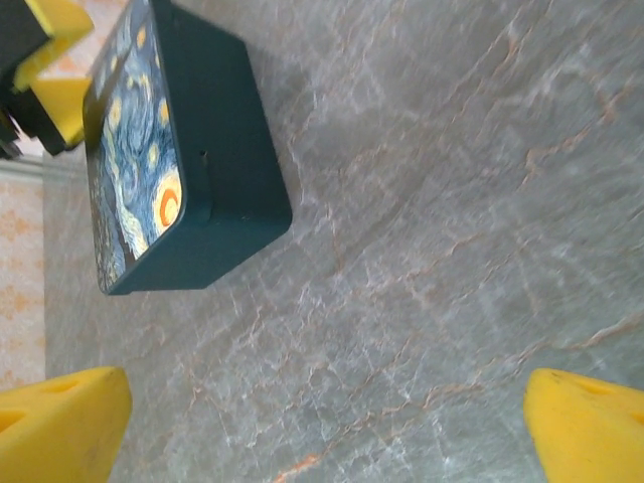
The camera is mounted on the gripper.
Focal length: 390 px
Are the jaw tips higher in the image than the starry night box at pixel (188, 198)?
no

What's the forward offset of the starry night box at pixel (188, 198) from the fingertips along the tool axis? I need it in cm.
11.7

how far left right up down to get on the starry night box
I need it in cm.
left: 6.9, up: 0.4

